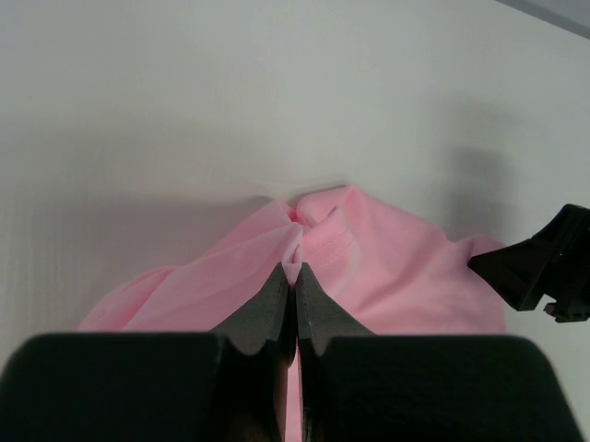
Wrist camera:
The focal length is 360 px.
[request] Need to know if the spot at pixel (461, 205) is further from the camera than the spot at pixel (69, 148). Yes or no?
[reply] Yes.
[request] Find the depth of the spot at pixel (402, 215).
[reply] About 37.1 cm.
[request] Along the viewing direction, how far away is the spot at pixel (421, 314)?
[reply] About 37.2 cm.
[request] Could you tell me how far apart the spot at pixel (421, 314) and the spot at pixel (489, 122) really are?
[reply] About 24.2 cm.
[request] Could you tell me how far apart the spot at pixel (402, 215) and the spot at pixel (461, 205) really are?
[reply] About 8.7 cm.
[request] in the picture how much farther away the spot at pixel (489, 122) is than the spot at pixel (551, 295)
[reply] About 11.1 cm.
